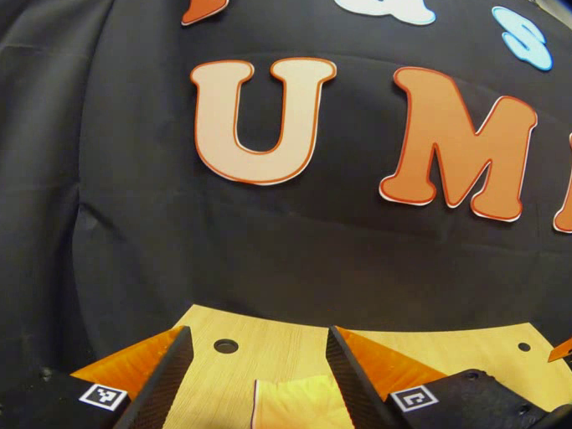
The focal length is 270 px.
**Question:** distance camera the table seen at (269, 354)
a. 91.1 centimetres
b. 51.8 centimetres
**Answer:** b

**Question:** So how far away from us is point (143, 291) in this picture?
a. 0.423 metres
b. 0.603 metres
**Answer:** b

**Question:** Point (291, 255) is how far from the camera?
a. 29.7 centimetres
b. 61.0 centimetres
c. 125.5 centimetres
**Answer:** b

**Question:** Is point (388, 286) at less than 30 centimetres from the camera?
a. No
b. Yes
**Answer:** a

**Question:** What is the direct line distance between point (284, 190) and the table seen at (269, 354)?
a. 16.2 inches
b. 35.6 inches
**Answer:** a

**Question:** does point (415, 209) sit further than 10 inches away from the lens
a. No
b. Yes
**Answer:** b

